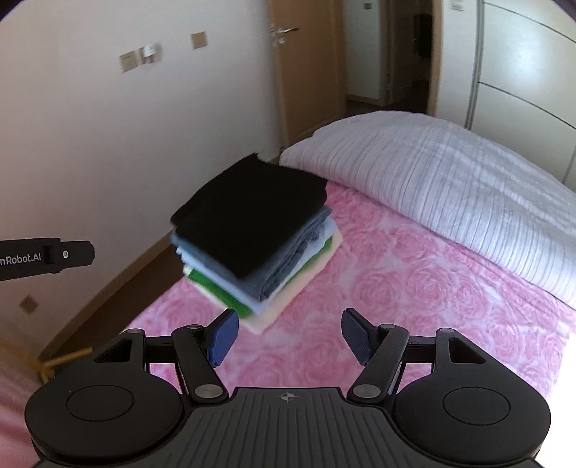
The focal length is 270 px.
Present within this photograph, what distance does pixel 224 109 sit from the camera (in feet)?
4.637

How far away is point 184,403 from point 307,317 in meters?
0.513

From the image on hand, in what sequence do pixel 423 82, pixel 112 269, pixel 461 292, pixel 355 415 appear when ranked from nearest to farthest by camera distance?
1. pixel 355 415
2. pixel 461 292
3. pixel 112 269
4. pixel 423 82

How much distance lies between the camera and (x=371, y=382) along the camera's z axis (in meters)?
0.062

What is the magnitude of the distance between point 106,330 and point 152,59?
139.9 cm

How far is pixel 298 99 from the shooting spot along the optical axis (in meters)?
1.678

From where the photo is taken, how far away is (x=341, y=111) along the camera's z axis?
82.33 inches

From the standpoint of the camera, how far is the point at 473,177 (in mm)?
640

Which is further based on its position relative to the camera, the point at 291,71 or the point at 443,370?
the point at 291,71

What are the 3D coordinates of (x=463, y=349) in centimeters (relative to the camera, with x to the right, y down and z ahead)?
(5.9, 3.4, 7.3)

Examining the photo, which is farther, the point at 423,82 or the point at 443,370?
the point at 423,82

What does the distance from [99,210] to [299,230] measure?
114.2cm

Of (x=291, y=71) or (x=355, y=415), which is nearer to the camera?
(x=355, y=415)

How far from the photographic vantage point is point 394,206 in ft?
2.350

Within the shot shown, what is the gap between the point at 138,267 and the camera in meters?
1.360

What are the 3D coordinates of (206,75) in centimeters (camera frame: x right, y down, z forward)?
(-45.9, -97.1, 120.4)

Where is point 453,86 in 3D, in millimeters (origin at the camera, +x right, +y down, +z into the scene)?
(1180, -1176, 1389)

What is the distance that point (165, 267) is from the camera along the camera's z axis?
139.0 cm

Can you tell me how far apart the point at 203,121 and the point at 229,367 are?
1352 millimetres

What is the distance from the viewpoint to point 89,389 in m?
0.047

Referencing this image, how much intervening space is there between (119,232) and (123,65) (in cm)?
85.8

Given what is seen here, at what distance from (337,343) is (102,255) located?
1282 mm

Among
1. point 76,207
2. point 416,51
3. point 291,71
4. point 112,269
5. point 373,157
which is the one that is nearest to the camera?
point 373,157
